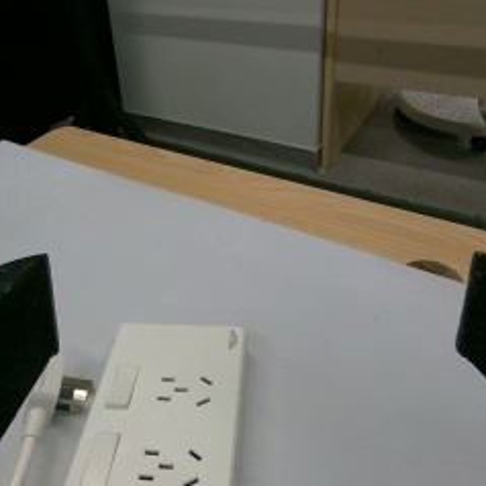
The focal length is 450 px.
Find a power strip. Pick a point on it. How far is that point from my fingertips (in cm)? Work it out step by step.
Where the fingertips would meet: pixel (252, 266), depth ≈ 11.2 cm
Power strip: pixel (162, 421), depth ≈ 24.5 cm
Ahead = object depth − fingertip depth = 24.5 − 11.2 = 13.3 cm
Right of the fingertips ≈ -3.9 cm
Down from the fingertips ≈ 9.4 cm
Straight-line distance = √(ahead² + right² + down²) = √(13.3² + (-3.9)² + 9.4²) = 16.7 cm
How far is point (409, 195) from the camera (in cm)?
142.2
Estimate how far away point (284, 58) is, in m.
1.40
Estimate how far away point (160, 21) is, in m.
1.55
